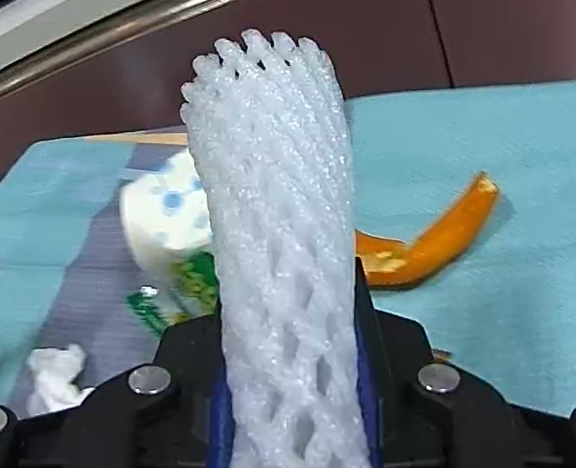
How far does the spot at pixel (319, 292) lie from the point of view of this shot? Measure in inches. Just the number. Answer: 3.7
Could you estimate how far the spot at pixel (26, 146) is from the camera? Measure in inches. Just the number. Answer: 25.8
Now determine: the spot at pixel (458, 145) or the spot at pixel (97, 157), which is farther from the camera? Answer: spot at pixel (97, 157)
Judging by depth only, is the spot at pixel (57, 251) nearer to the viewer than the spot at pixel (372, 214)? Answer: no
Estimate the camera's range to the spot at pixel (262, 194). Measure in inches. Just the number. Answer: 4.1
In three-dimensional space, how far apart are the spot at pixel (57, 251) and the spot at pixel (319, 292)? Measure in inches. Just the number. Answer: 11.3
